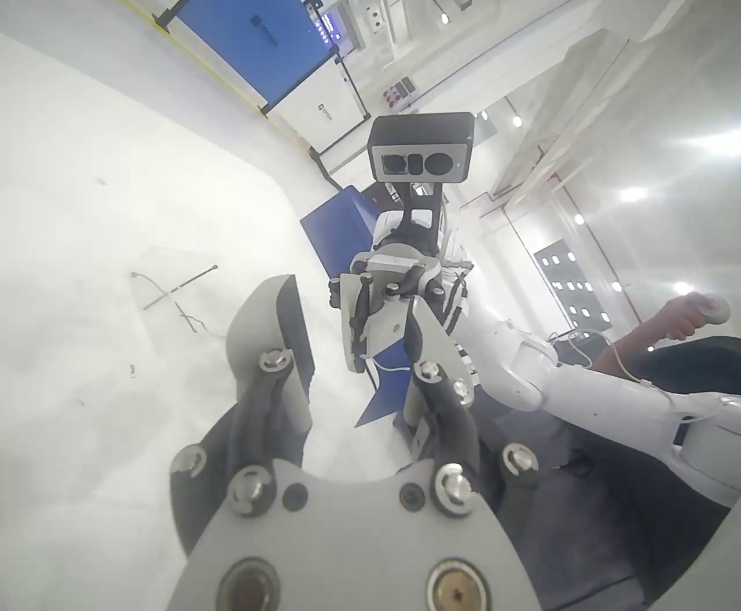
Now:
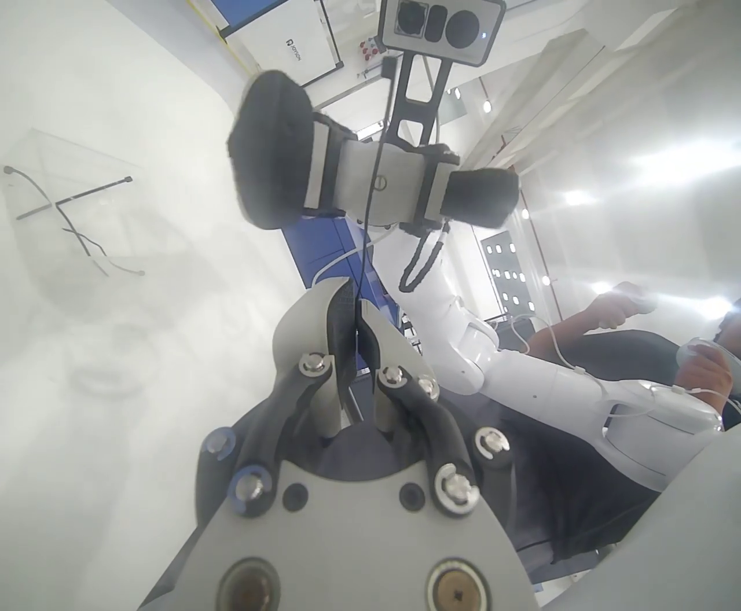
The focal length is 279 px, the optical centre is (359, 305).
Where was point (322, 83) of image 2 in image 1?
[353, 135]
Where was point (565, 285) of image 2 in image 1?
[640, 289]
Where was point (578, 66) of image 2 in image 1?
[605, 64]
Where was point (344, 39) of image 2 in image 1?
[368, 92]
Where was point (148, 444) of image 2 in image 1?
hidden
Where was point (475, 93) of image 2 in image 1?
[503, 111]
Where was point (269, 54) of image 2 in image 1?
[305, 121]
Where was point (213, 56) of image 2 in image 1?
[258, 133]
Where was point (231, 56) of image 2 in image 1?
[273, 129]
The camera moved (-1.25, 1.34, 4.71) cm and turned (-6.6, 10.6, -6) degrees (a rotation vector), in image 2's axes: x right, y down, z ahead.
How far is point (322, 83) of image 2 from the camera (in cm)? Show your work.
Same point in image 1: (353, 135)
Lens distortion: too large to triangulate
Depth by eye ≈ 386.1 cm
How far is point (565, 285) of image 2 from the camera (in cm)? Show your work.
Same point in image 1: (640, 289)
Lens distortion: too large to triangulate
Depth by eye ≈ 558.0 cm
